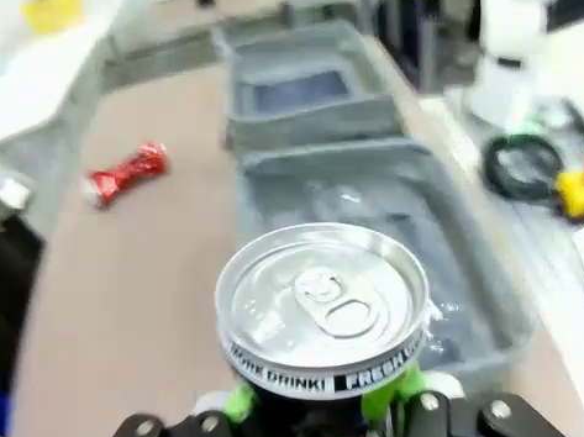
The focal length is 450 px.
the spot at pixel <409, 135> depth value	61.2 cm.
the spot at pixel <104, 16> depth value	161.7 cm.
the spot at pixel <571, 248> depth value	59.7 cm.
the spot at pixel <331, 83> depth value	75.6 cm.
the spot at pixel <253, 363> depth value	9.8 cm.
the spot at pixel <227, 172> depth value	63.2 cm.
